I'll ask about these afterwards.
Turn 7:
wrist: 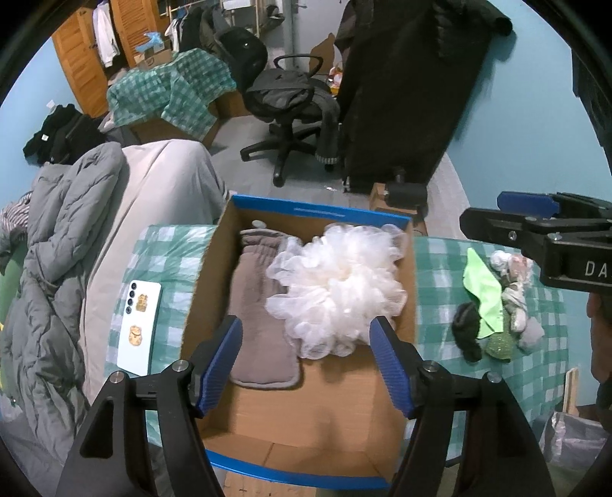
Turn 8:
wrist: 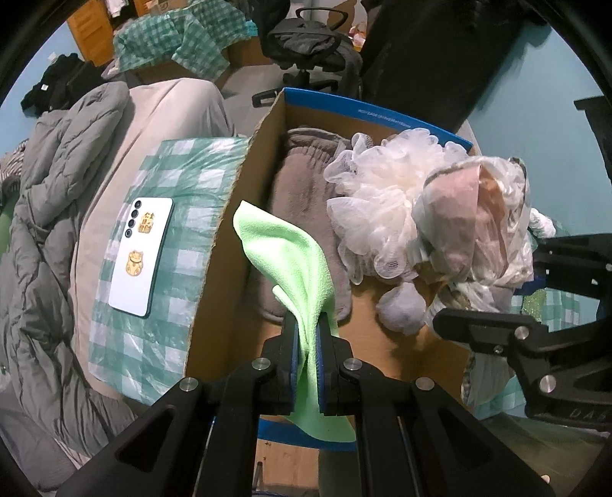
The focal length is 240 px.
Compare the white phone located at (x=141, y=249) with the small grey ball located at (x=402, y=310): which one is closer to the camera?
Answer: The small grey ball.
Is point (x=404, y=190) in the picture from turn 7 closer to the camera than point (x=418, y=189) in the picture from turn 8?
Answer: No.
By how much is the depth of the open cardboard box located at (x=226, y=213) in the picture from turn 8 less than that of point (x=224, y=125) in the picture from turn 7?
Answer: 1524 millimetres.
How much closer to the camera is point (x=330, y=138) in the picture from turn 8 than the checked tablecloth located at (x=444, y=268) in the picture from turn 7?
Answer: 124 millimetres.
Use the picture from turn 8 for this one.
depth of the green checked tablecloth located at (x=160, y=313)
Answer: 242 millimetres.
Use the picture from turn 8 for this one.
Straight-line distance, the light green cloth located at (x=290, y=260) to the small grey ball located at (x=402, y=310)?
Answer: 139 millimetres.
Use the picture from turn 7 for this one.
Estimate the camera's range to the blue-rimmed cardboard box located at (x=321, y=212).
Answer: 280 millimetres.
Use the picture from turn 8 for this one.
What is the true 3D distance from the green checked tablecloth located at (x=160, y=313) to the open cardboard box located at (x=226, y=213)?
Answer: 174 millimetres.
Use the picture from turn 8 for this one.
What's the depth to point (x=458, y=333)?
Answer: 92 millimetres.
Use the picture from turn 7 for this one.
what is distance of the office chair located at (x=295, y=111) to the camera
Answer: 926 millimetres.
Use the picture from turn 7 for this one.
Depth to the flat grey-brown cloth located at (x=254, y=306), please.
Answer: 288 millimetres.
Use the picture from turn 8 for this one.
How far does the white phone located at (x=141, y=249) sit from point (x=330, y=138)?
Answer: 274 millimetres.
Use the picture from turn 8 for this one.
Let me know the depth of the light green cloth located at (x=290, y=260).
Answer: 131 millimetres.
